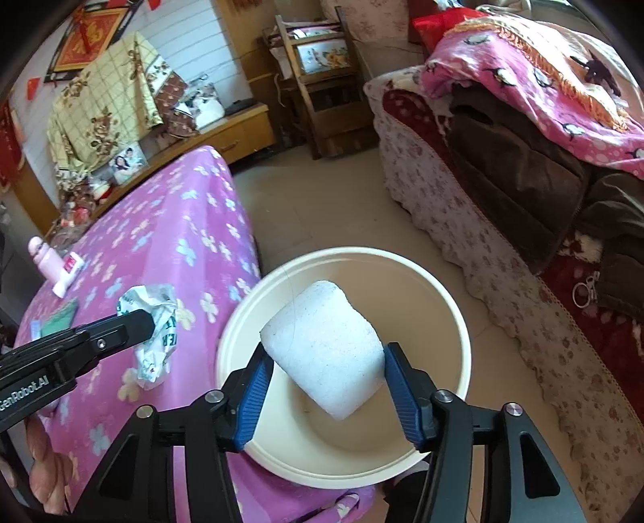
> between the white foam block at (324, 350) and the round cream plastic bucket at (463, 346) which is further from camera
The round cream plastic bucket
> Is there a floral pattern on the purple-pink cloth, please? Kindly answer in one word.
Yes
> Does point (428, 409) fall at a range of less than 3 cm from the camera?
Nope
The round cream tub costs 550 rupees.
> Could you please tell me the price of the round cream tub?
550 rupees
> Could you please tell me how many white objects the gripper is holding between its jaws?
The gripper is holding one white object.
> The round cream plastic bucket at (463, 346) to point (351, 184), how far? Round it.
~99 cm
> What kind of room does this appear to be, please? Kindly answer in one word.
Bedroom
